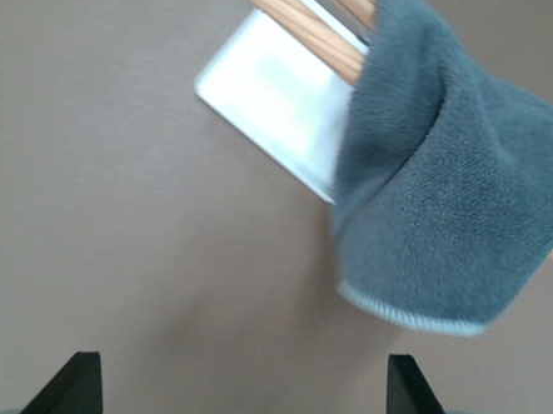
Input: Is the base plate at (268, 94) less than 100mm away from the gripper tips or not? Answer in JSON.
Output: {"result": false}
